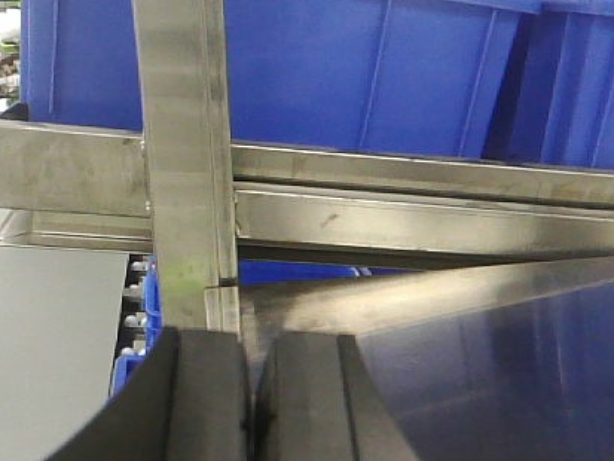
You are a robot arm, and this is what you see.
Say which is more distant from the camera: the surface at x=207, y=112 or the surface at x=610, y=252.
I'd go with the surface at x=610, y=252.

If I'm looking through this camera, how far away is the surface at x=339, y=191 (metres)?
The depth is 0.603 m.

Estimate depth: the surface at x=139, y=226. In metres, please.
Somewhere near 0.588 m.

